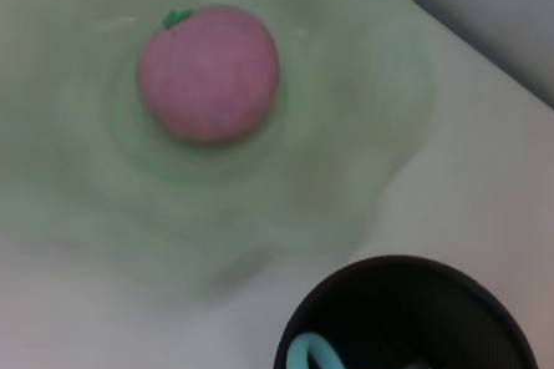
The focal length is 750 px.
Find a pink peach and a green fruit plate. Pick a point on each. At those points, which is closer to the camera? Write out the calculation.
Pink peach: pixel (207, 72), depth: about 33.2 cm
Green fruit plate: pixel (351, 4), depth: about 38.8 cm
Comparison: 33.2 < 38.8
Closer: pink peach
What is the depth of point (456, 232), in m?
0.362
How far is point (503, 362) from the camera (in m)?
0.245
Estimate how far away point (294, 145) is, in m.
0.373
